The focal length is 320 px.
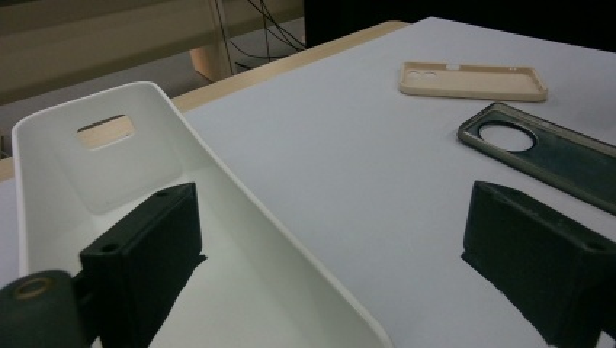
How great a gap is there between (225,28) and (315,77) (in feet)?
4.533

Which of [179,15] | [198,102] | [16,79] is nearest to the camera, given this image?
[198,102]

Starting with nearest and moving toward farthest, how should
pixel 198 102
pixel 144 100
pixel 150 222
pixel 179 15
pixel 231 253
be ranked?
pixel 150 222, pixel 231 253, pixel 144 100, pixel 198 102, pixel 179 15

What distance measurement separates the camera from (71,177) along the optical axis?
251 millimetres

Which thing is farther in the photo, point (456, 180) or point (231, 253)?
point (456, 180)

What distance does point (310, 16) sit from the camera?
1.496 meters

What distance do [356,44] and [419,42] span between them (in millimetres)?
122

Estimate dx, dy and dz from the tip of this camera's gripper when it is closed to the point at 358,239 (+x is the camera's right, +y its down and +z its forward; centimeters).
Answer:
(2.9, 4.3, 12.7)

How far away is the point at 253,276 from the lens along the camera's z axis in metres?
0.223

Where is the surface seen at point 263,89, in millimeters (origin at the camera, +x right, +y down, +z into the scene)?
(-62, -120, 445)

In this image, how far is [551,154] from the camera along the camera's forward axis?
29.8 cm

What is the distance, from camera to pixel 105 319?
0.060 meters

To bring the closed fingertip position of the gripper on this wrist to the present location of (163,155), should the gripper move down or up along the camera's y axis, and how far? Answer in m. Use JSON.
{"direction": "up", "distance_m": 0.024}

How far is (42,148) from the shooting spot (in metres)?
0.226

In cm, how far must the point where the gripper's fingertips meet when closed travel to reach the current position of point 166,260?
6.0

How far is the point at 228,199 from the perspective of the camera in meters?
0.196

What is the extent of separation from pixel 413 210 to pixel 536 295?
0.620 feet

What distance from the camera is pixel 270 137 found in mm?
352

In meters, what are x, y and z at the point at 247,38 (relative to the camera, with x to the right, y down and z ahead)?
(-0.429, -0.974, 2.248)

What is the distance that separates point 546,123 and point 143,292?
15.87 inches

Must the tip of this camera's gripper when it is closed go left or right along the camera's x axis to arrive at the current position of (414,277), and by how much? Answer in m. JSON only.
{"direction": "right", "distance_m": 0.063}

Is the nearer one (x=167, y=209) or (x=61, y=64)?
(x=167, y=209)

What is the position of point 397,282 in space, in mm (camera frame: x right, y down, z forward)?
(61, 73, 213)

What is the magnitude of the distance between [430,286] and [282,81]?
34.5 centimetres

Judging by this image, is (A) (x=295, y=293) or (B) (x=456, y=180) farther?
(B) (x=456, y=180)

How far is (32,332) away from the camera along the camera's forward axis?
0.046 m

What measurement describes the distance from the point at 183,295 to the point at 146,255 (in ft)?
0.564
